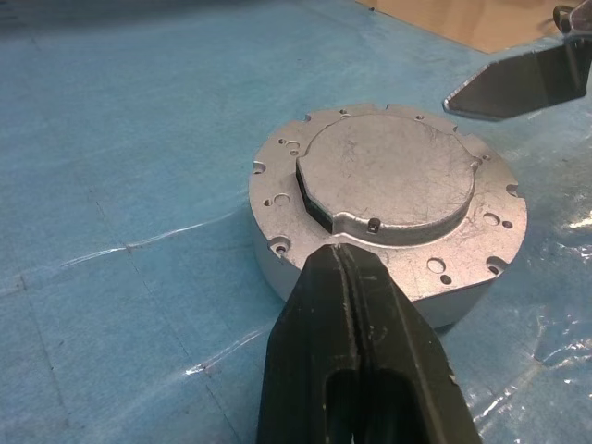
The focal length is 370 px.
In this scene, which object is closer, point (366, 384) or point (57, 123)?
point (366, 384)

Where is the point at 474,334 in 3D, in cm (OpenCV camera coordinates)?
(6.7, 4.1, 13.5)

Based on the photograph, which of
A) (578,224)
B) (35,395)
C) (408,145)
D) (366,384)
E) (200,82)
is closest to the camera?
(366,384)

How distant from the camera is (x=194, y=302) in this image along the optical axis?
0.432ft

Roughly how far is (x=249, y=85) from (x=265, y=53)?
68mm

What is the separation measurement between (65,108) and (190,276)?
0.17 meters

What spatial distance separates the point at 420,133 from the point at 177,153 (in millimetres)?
126

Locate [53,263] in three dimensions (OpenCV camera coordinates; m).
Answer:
(-0.095, 0.015, 0.141)

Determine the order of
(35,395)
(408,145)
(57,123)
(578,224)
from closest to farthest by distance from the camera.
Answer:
1. (35,395)
2. (408,145)
3. (578,224)
4. (57,123)

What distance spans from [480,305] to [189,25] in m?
0.36

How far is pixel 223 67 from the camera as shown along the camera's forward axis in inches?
11.18

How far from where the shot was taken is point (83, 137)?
205 millimetres

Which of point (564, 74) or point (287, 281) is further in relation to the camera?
point (564, 74)

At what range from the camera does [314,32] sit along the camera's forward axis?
353 millimetres

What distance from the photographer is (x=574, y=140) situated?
0.24m

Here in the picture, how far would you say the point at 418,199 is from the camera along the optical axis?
118 millimetres

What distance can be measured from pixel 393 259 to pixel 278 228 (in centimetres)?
3.7

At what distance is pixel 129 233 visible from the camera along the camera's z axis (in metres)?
0.15

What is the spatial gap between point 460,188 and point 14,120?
0.818 ft

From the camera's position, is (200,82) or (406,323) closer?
(406,323)

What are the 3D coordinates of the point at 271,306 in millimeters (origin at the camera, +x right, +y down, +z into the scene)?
(-9, 30, 133)

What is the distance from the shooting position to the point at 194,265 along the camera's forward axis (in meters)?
0.14

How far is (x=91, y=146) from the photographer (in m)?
0.20
